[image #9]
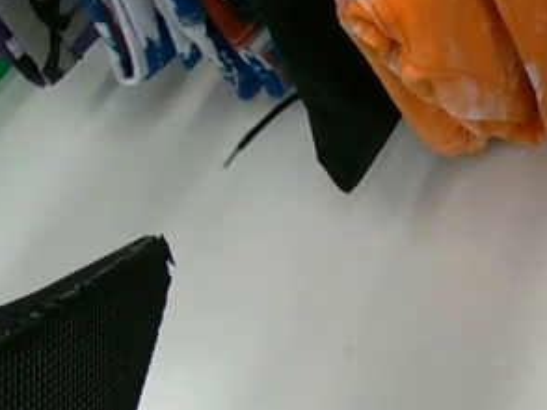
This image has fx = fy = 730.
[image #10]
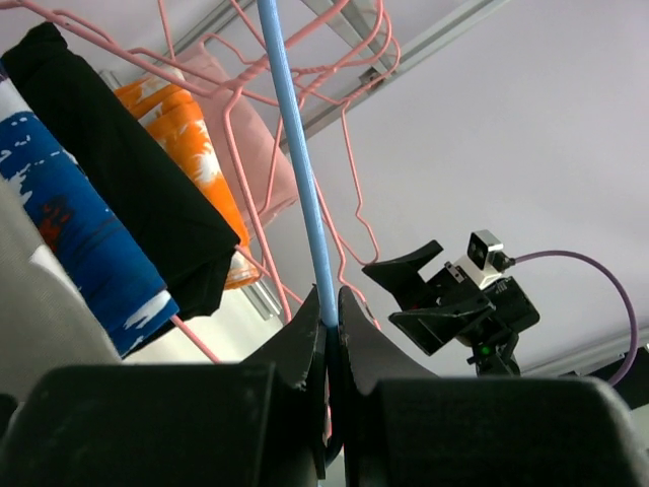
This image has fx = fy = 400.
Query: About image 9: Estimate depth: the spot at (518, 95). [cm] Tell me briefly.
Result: Depth: 42.2 centimetres.
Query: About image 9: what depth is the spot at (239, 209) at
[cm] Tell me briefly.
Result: It's about 56.2 centimetres away.
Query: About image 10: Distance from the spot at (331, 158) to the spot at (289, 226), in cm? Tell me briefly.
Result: Approximately 18.6 centimetres.
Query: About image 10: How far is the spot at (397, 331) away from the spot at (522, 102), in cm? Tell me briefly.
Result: approx 54.6 centimetres
